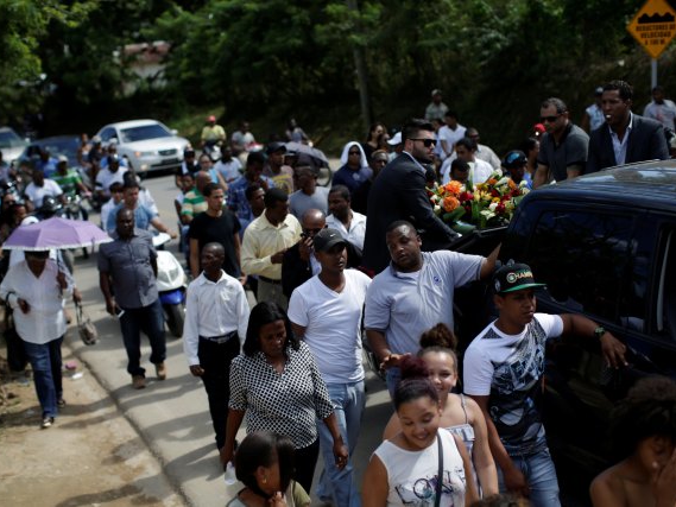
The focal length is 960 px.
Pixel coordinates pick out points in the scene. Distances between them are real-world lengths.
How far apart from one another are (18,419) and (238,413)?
4.59m

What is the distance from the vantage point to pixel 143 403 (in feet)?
31.3

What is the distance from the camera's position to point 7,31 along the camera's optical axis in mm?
13286

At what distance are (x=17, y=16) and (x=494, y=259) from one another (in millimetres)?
9154

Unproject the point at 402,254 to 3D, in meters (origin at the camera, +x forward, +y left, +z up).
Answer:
(5.78, -0.39, -0.01)

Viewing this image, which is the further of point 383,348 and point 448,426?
point 383,348

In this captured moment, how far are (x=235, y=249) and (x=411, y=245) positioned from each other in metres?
4.19

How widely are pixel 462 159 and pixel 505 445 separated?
670cm

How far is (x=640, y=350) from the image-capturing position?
466 cm

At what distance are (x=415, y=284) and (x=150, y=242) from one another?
15.1 ft

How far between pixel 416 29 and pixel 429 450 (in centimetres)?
2132

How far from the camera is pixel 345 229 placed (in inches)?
345

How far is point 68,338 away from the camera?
40.2 feet

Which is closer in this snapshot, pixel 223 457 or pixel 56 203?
pixel 223 457

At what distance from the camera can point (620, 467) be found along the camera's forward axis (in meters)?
3.55

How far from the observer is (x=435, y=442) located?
162 inches

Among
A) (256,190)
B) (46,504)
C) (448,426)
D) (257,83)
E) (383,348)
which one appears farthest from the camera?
(257,83)

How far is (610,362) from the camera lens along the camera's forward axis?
4.74 m

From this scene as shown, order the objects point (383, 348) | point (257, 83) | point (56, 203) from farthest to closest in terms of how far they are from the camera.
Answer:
point (257, 83) > point (56, 203) > point (383, 348)

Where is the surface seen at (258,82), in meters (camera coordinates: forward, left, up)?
(32.38, 2.68, 5.77)

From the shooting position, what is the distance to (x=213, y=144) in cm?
2324

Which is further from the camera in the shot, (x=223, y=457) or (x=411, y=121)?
(x=411, y=121)

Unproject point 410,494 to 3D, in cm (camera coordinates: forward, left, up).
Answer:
(404, -30, -101)
